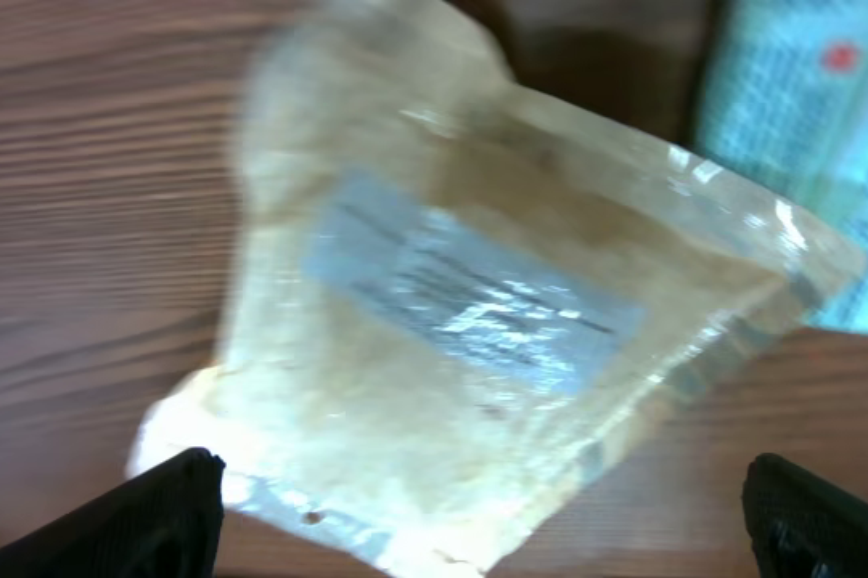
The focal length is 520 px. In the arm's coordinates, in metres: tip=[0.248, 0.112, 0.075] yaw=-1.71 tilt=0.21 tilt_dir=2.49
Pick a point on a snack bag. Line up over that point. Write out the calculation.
Snack bag: pixel (859, 101)
Spot straight below the gripper: (524, 245)
Error right in the image ≈ 0.078 m
Error up in the image ≈ 0.049 m
Image right, in the arm's axes = (cos(yaw), sin(yaw)) = (cos(-1.71), sin(-1.71)) = (-0.139, -0.990)
Image up, in the arm's axes = (-sin(yaw), cos(yaw)) = (0.990, -0.139)
Move = error right · image right + error up · image up = 0.078 · (-0.139, -0.990) + 0.049 · (0.990, -0.139) = (0.038, -0.084) m
New position = tip + move = (0.248, 0.112) + (0.038, -0.084) = (0.286, 0.028) m
Length of the move = √(0.038² + (-0.084)²) = 0.092 m
Lined up already (within 0.02 m)? 0.092 ≥ 0.02, so no
